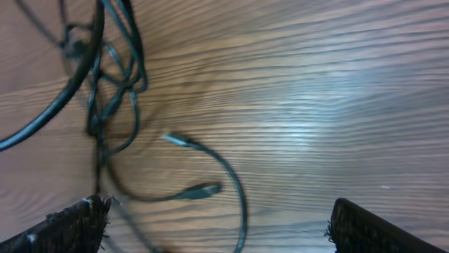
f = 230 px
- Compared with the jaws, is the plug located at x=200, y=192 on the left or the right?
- Left for the plug located at x=200, y=192.
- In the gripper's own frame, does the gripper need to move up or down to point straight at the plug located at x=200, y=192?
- You'd move down.
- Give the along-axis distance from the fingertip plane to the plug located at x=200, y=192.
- That'd be 4.2 inches.
